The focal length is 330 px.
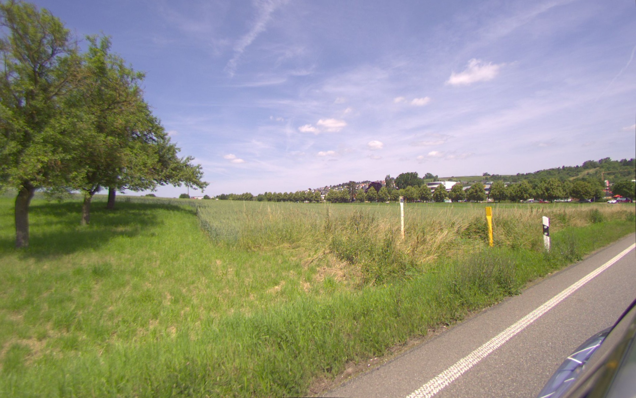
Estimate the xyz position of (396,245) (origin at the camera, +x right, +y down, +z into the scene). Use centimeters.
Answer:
(192, 113, 766)

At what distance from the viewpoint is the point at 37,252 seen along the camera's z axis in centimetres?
829

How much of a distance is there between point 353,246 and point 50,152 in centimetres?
786

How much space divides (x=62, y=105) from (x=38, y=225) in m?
6.03

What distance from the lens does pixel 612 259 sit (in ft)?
25.6

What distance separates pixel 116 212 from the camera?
18425 mm

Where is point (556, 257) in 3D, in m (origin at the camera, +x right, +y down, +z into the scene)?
(5.55, 1.38, 7.53)

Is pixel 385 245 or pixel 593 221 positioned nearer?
pixel 385 245

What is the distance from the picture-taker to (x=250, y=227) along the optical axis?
9685mm

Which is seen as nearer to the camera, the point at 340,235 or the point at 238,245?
the point at 340,235

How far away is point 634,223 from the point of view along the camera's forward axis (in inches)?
671

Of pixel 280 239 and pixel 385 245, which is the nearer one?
pixel 385 245

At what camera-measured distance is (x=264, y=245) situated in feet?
30.1

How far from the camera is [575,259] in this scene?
7.60m

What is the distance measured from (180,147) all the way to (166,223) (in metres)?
9.28

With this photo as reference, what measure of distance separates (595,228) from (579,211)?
4381mm

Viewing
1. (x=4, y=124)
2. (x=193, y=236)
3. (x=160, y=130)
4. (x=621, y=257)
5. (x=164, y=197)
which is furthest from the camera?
(x=164, y=197)

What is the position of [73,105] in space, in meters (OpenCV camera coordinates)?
(-6.82, -2.45, 9.35)

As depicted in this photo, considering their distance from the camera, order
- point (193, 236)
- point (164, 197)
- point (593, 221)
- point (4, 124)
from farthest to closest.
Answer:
point (164, 197), point (593, 221), point (193, 236), point (4, 124)

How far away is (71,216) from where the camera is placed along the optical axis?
16310mm

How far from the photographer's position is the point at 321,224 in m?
10.3

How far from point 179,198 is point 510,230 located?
29.9 meters

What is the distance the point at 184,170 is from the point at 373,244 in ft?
55.6
